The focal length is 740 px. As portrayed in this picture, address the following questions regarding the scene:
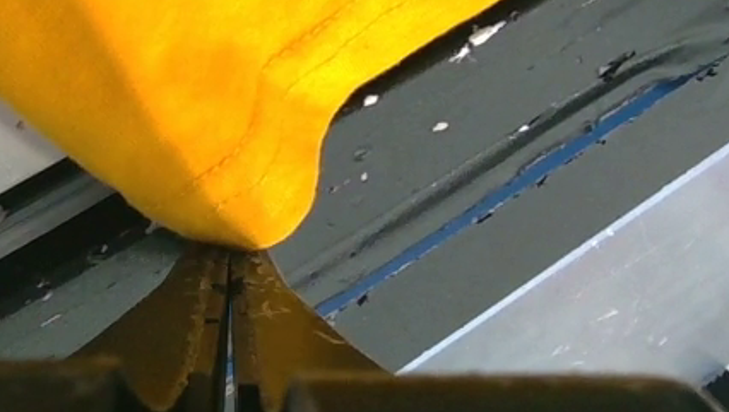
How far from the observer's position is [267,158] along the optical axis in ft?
0.423

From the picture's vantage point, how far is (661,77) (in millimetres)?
227

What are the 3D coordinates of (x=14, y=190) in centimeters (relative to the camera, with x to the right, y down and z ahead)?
(-5.8, -0.2, 11.5)

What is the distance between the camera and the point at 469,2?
0.141 m

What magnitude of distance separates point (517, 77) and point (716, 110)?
0.115 meters

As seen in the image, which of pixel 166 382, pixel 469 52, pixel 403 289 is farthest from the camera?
pixel 403 289

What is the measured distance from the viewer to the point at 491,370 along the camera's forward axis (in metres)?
0.309

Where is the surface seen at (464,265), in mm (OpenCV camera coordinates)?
(28, 17, 226)

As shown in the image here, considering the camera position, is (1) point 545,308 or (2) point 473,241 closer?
(2) point 473,241

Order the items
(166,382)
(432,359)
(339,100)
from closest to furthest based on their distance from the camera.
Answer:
1. (166,382)
2. (339,100)
3. (432,359)

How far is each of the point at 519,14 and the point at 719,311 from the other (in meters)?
0.388

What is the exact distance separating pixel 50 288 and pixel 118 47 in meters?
0.053

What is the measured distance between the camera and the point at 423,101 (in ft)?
0.543

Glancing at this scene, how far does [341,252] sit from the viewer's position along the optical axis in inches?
7.26

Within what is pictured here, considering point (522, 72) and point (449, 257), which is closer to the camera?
point (522, 72)

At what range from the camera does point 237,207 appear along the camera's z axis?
0.421ft

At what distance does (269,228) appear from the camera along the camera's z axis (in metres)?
0.135

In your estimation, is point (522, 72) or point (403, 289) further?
point (403, 289)

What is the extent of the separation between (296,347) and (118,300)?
0.236ft

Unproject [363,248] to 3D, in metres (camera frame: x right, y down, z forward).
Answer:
(-0.001, 0.011, 0.189)

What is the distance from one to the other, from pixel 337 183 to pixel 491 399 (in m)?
0.131

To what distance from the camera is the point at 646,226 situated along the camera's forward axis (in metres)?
0.302
